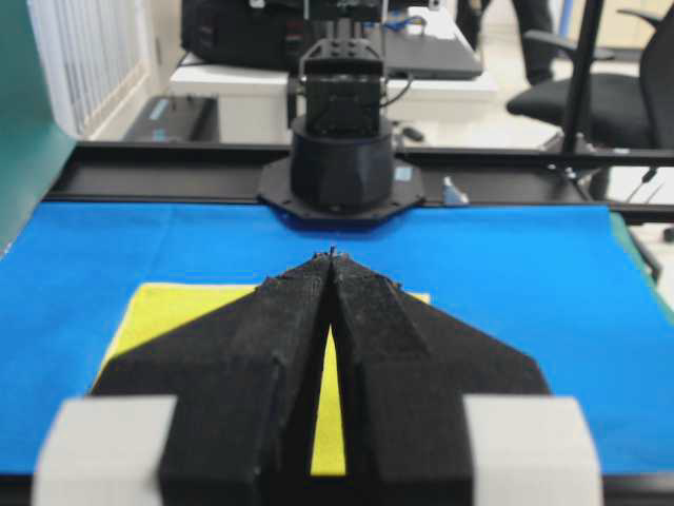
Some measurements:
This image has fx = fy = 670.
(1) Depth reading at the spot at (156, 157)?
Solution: ~963 millimetres
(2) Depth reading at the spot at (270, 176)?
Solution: ~875 millimetres
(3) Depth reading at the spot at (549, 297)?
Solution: ~661 millimetres
